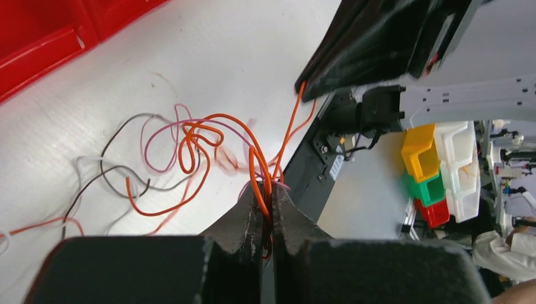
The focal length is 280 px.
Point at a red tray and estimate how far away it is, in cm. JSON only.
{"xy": [434, 213], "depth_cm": 93.8}
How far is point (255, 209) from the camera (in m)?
0.10
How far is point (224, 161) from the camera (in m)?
0.39
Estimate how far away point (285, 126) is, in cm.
47.5
